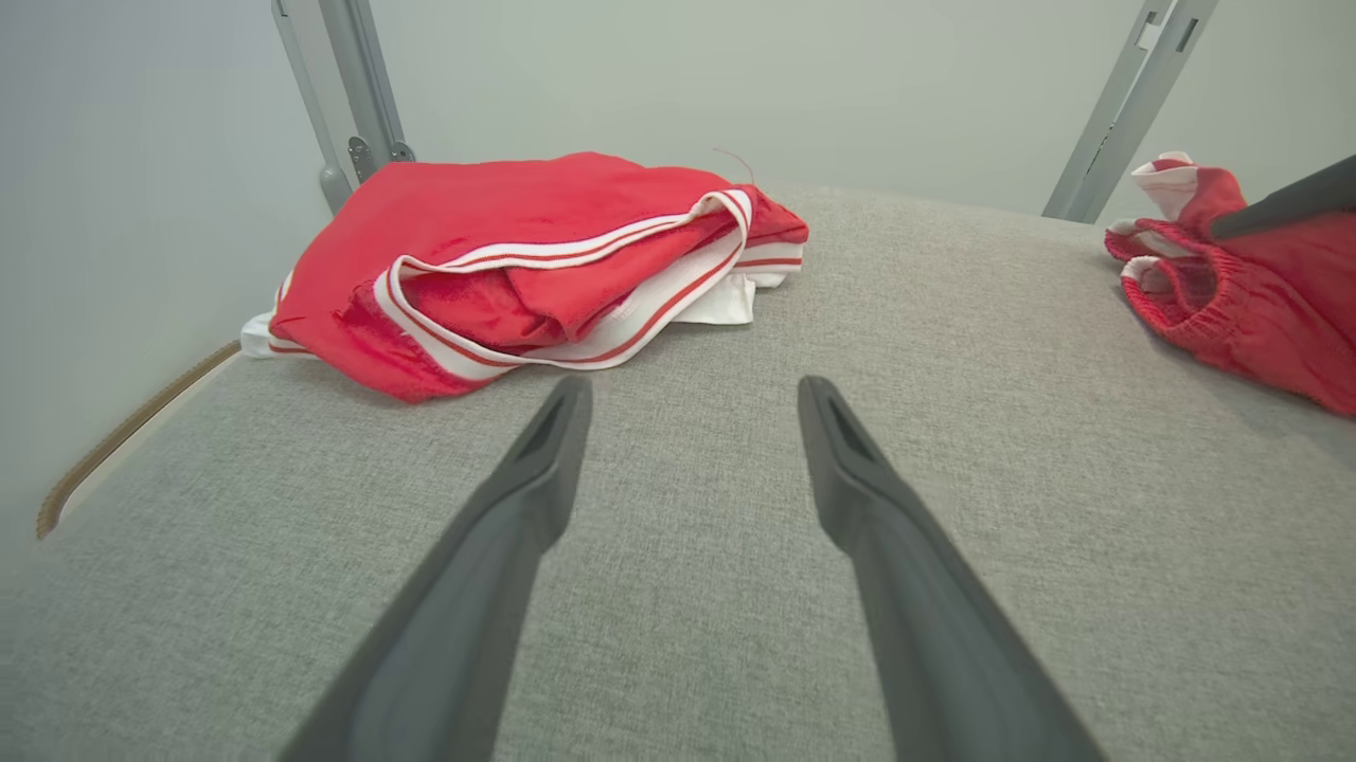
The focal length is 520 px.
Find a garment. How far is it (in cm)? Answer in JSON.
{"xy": [487, 268], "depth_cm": 22.9}
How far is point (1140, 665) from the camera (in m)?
0.158
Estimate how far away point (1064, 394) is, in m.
0.238
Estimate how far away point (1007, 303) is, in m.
0.292
